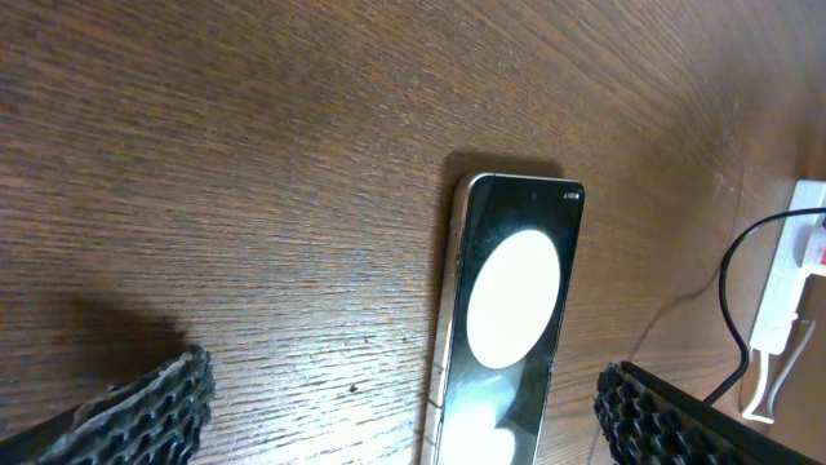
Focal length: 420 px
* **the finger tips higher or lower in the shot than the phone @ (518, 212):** lower
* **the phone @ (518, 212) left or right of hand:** right
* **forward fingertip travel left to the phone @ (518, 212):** 70 mm
